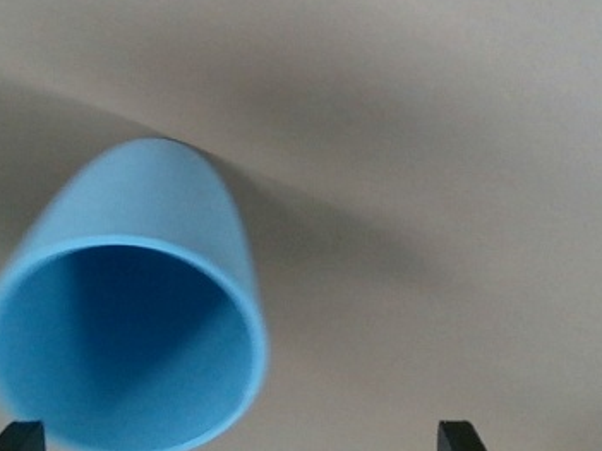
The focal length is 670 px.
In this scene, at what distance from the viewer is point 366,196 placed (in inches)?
11.47

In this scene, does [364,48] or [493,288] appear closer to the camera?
[364,48]

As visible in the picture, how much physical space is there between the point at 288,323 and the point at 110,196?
14.4 cm

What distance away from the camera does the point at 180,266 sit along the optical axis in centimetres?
28.5

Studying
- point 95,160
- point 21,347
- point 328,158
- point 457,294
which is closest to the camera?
point 21,347

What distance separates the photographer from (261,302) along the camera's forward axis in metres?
0.312

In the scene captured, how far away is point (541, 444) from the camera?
15.01 inches

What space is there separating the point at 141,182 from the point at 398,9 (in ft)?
0.397

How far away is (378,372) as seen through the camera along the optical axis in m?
0.341

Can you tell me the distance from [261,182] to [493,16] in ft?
0.377

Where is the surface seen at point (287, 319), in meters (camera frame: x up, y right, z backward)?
(-0.044, -0.007, -0.318)

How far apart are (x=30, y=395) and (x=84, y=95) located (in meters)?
0.119

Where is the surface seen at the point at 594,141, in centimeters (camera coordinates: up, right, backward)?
(3.7, 12.8, -29.2)

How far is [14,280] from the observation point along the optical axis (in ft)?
0.562

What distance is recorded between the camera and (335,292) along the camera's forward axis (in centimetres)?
31.4

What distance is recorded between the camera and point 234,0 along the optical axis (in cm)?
24.4

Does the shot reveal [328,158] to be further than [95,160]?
Yes

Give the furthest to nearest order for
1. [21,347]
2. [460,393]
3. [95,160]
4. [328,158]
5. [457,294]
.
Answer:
[460,393] → [457,294] → [328,158] → [95,160] → [21,347]

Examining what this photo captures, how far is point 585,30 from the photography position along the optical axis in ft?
0.874

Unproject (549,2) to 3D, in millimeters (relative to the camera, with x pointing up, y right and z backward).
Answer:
(88, 98, -259)

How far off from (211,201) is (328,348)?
13.0 centimetres

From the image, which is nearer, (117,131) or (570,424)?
(117,131)

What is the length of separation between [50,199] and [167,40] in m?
0.084
